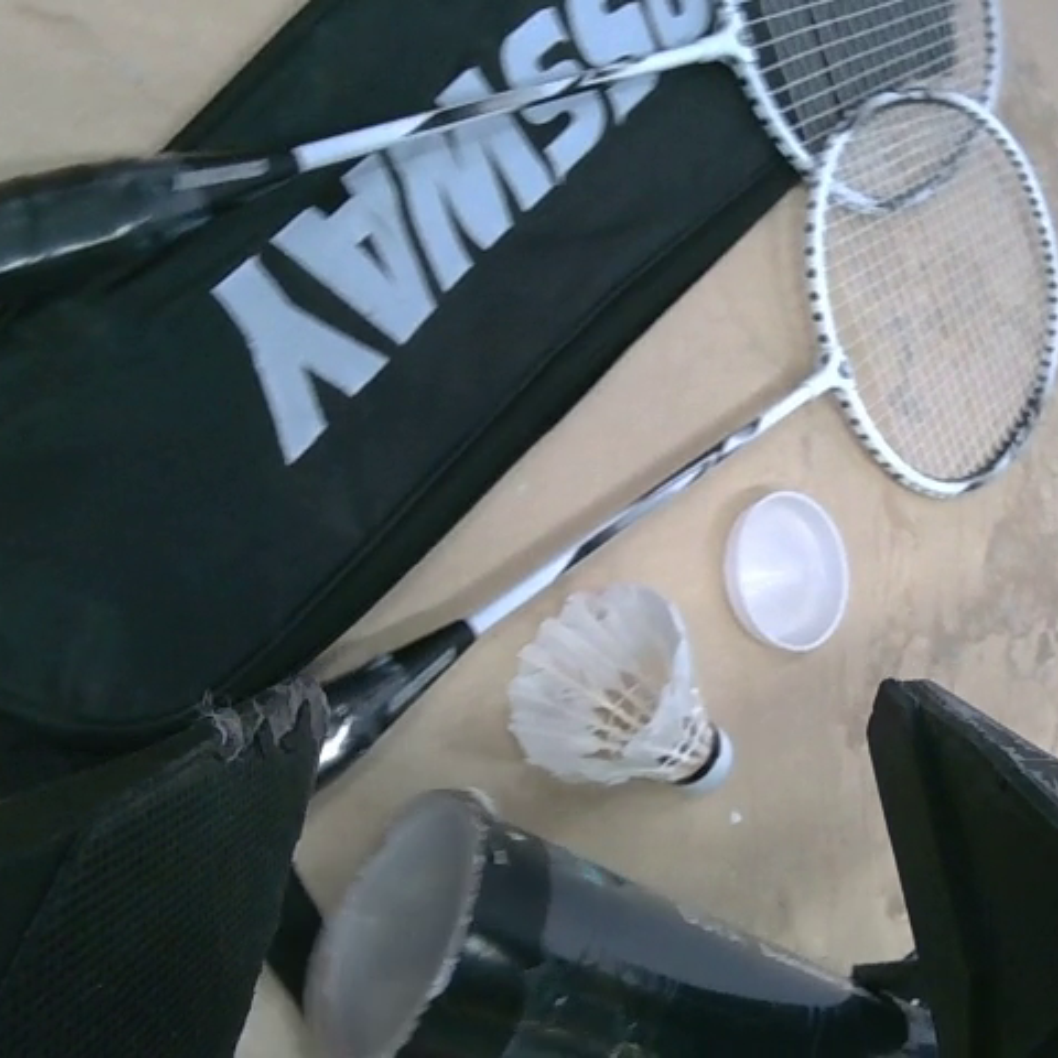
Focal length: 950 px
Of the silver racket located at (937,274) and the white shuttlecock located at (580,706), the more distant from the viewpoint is the silver racket.
